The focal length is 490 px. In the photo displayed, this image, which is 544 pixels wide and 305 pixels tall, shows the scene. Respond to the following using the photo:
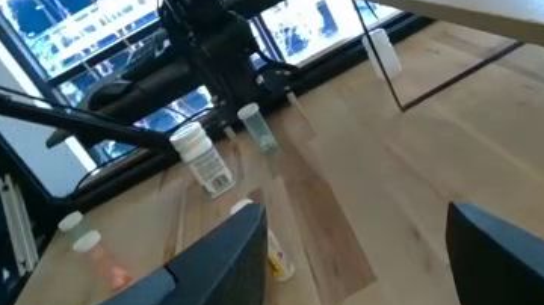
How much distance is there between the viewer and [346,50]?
2.526 ft

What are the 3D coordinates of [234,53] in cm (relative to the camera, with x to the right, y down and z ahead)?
(-5.2, -14.4, 71.3)

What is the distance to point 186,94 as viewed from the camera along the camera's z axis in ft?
3.597

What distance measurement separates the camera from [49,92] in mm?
3580

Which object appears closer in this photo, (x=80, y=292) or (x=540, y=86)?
(x=540, y=86)

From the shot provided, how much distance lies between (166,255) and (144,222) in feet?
0.391

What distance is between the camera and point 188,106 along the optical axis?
1.064m

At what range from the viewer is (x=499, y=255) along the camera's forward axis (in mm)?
79

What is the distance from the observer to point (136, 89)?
1.082 metres

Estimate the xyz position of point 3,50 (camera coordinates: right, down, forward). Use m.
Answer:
(-1.725, -0.664, 3.314)

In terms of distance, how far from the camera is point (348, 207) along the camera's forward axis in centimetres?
43.0

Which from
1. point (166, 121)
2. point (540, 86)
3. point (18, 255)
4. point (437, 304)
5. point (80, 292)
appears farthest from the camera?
point (166, 121)

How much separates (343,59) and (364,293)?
484mm

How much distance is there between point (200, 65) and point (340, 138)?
0.837 feet

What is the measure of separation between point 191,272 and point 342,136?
49.6cm

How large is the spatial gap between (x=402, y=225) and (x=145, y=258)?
0.974 feet

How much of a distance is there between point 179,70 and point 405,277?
2.876 feet

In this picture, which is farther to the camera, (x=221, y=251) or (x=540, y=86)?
(x=540, y=86)

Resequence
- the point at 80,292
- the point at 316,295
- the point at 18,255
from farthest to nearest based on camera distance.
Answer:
the point at 18,255 → the point at 80,292 → the point at 316,295

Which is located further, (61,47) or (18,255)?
(61,47)

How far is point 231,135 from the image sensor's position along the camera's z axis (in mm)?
745

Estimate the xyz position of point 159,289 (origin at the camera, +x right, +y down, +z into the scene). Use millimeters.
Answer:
(-15, 18, 68)

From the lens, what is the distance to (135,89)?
1083 mm
